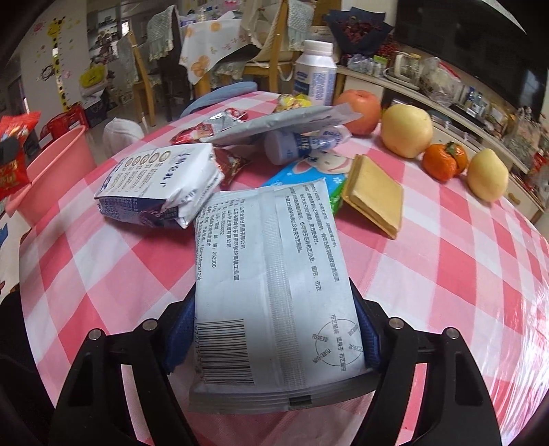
<question>Checking: how far is the spot at [400, 73] from my camera right now, in centimetres? Reply in plain English.</question>
<answer>The depth is 83.3 cm.</answer>
<question>Checking: how far is the spot at [451, 173] from my camera right now, in centimetres? Reply in plain English.</question>
<answer>The depth is 20.4 cm.</answer>
<question>Checking: how far is the spot at [241, 212] from my camera right now, in centimetres? Reply in plain English.</question>
<answer>The depth is 12.6 cm.</answer>
<question>Checking: how far is the spot at [271, 288] from my camera right now, in centimetres? Reply in plain English.</question>
<answer>The depth is 9.3 cm.</answer>
<question>Checking: how far is the spot at [390, 95] from my camera right now, in centimetres? Reply in plain English.</question>
<answer>The depth is 95.2 cm.</answer>
<question>Checking: how far is the spot at [433, 306] from my camera right now, in centimetres? Reply in plain English.</question>
<answer>The depth is 11.8 cm.</answer>
<question>the depth at the spot at [248, 127], in centimetres? Reply in plain English.</question>
<answer>Close to 16.3 cm.</answer>
